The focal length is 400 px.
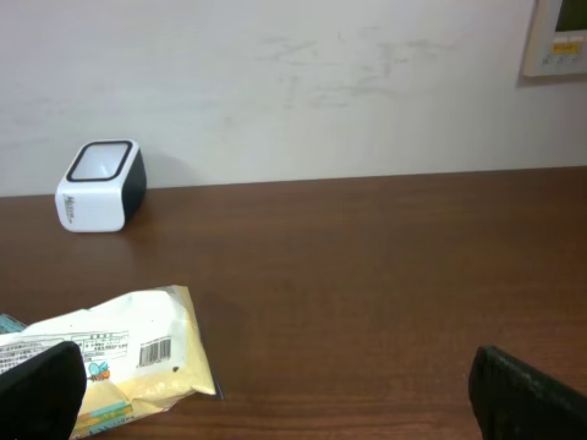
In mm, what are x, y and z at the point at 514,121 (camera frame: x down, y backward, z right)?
(-148, -606, 331)

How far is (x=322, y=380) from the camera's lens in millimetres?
299

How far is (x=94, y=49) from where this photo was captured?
1.752 ft

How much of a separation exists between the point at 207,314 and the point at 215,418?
10.9 cm

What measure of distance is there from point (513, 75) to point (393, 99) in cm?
16.9

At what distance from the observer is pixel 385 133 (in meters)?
0.609

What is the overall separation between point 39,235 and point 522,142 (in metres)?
0.714

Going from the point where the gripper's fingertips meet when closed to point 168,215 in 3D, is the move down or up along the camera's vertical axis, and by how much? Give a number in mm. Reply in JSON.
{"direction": "up", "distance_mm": 40}

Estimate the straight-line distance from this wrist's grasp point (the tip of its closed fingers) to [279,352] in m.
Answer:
0.241

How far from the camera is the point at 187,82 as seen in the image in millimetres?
560

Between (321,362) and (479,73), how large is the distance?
475 millimetres

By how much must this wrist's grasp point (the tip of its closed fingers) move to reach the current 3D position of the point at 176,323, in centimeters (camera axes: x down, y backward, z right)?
(4.0, -18.6, -7.9)

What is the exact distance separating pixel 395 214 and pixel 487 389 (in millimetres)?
446

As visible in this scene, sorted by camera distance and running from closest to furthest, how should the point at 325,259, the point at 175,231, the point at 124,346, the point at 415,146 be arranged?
the point at 124,346 → the point at 325,259 → the point at 175,231 → the point at 415,146

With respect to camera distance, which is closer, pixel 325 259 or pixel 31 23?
pixel 325 259

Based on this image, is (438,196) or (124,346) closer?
(124,346)

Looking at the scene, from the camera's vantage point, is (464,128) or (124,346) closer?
(124,346)

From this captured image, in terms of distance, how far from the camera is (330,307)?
371mm

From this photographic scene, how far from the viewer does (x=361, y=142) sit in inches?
24.17

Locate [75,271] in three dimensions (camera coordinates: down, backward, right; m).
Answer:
(0.059, -0.434, -0.246)

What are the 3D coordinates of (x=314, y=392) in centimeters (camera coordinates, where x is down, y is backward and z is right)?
(12.6, -29.0, 1.5)

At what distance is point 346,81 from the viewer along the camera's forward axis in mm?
569

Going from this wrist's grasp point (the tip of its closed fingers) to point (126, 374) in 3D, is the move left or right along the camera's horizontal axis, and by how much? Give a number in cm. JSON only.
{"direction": "left", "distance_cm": 10.4}

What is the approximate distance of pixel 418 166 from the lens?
2.089 ft

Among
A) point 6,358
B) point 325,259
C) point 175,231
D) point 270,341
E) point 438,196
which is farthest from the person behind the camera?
point 438,196

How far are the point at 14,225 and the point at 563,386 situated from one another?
2.095 ft

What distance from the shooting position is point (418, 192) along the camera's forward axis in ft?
1.910
